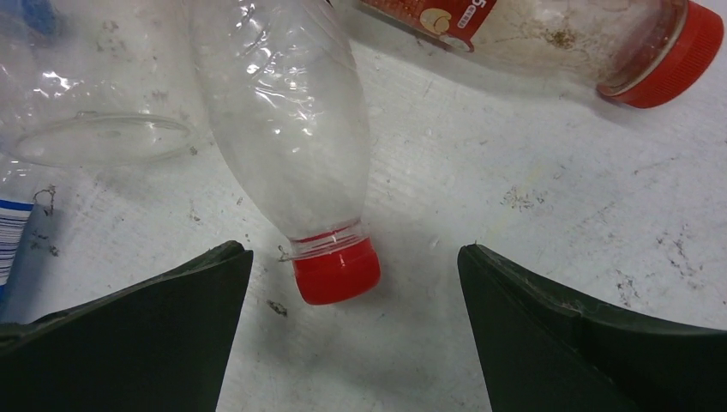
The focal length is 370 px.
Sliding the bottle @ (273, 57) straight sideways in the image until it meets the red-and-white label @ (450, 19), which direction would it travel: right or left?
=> right
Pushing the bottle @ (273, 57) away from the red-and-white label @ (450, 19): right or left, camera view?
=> left
